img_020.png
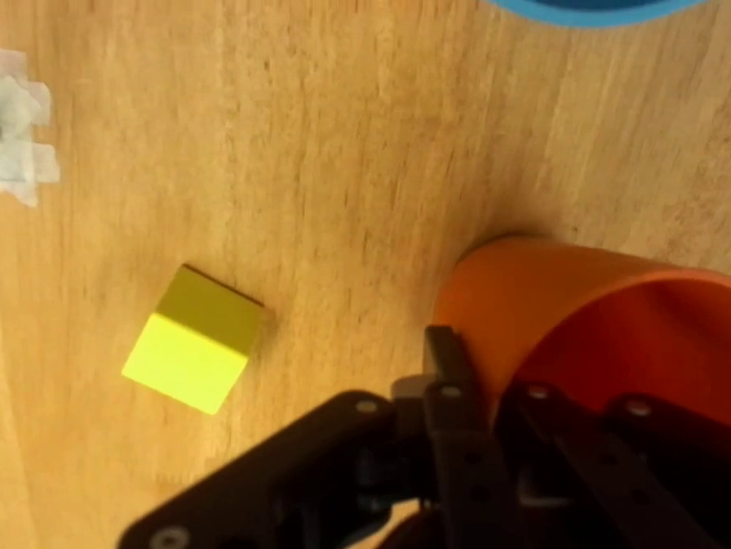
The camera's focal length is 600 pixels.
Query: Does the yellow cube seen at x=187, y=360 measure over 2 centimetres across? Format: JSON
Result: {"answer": true}
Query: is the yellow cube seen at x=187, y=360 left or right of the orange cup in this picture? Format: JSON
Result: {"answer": "left"}
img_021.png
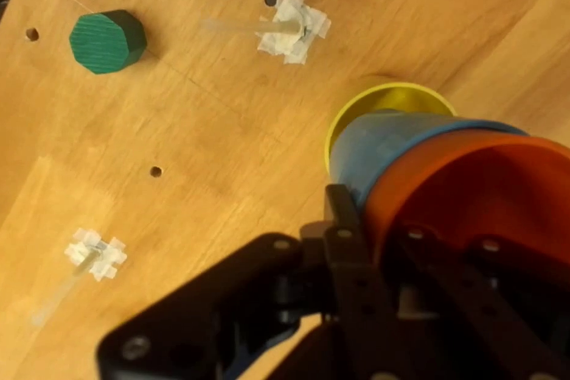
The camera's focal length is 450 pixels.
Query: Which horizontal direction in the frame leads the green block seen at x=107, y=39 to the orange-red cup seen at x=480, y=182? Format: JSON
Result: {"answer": "right"}
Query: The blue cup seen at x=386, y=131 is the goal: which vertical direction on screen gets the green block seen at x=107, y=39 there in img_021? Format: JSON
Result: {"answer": "down"}
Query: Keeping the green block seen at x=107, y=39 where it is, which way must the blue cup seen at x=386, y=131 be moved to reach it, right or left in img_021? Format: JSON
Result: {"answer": "left"}
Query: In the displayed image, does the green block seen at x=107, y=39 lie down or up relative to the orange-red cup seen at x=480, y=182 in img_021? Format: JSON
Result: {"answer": "up"}
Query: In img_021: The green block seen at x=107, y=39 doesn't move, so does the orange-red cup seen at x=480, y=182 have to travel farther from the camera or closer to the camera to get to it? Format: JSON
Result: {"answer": "farther"}
